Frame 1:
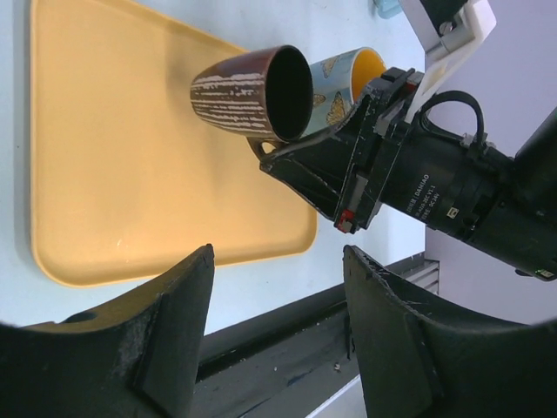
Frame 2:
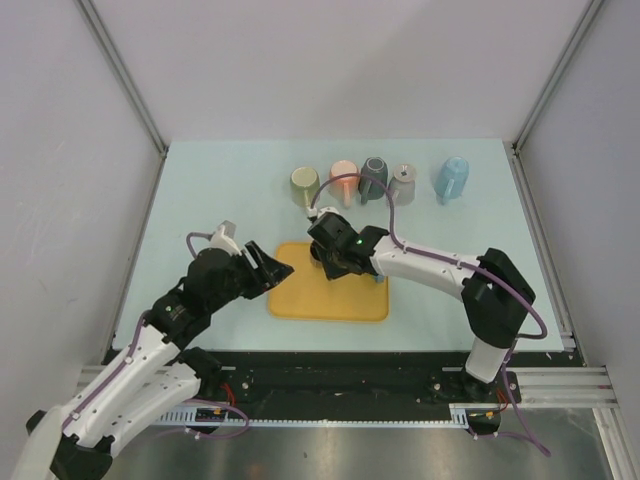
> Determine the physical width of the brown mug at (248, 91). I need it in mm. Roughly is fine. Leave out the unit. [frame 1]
59
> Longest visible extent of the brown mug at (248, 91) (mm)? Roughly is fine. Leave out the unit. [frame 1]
99
